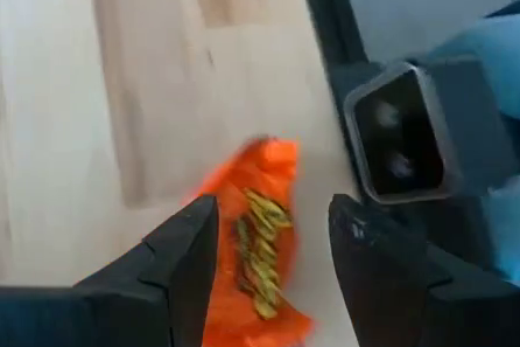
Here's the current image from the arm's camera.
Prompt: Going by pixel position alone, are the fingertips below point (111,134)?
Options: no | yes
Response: yes

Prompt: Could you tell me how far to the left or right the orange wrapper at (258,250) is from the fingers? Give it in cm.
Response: Left by 0.5 cm

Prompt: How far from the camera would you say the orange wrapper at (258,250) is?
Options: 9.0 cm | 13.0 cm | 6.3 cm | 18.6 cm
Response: 13.0 cm

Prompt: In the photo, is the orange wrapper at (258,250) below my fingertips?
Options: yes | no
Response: yes

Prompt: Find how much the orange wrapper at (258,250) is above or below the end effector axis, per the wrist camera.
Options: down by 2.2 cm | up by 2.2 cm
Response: down by 2.2 cm

